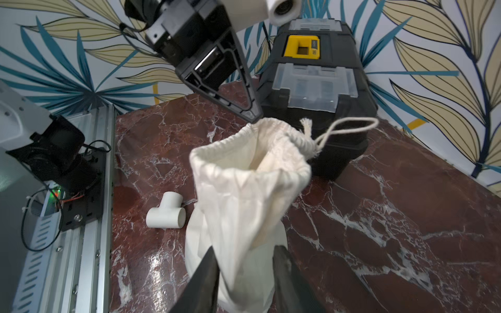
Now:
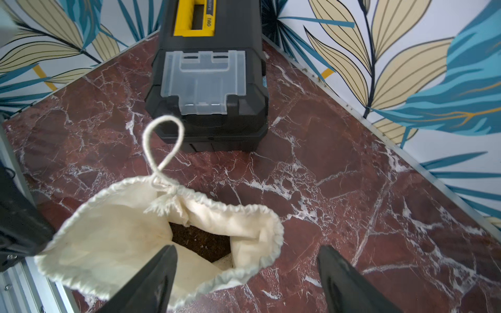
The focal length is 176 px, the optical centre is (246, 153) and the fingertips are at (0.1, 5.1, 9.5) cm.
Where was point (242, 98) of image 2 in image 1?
[353, 100]
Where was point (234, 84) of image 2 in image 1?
[344, 88]
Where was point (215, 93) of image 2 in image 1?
[325, 93]
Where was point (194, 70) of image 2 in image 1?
[304, 75]
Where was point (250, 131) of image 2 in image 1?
[349, 142]
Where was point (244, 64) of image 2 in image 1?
[353, 76]
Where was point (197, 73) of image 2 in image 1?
[307, 77]
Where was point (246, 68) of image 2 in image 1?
[355, 80]
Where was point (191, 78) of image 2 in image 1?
[302, 80]
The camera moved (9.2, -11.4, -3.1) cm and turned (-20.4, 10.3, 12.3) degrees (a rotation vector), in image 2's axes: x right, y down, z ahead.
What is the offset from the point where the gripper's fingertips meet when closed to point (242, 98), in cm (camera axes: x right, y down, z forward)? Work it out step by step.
In image 1: (353, 100)
Lens distortion: small
Corrected for the turn = (353, 100) rotated by (20.4, -10.3, -12.3) degrees = (309, 6)
Disparity in y = 6 - 98 = -92 px
Pixels from centre = 6 - 153 = -147 px
Depth = (focal length · move down - pixels from centre · move ahead) / disparity = (176 · (-11.4) - (-147) · (-3.1)) / (-92) = (-2006.4 - 455.7) / (-92) = -2462.1 / (-92) = 26.8 cm
Right of the camera ≈ -0.6 cm
Down from the camera ≈ -7.8 cm
From the fingertips = (right, down, depth) - fingertips = (-0.6, -7.8, 26.8) - (0.1, 5.1, 9.5) = (-0.7, -12.9, 17.3) cm
Between the fingers? no
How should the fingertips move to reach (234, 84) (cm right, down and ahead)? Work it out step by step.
In image 1: (344, 88)
Lens distortion: small
Corrected for the turn = (344, 88) rotated by (20.4, -10.3, -12.3) degrees = (299, -9)
Disparity in y = -9 - 84 = -93 px
Pixels from centre = -9 - 153 = -162 px
Depth = (focal length · move down - pixels from centre · move ahead) / disparity = (176 · (-11.4) - (-162) · (-3.1)) / (-93) = (-2006.4 - 502.2) / (-93) = -2508.6 / (-93) = 27.0 cm
Right of the camera ≈ -1.8 cm
Down from the camera ≈ -9.9 cm
From the fingertips = (right, down, depth) - fingertips = (-1.8, -9.9, 27.0) - (0.1, 5.1, 9.5) = (-1.9, -15.0, 17.5) cm
Between the fingers? no
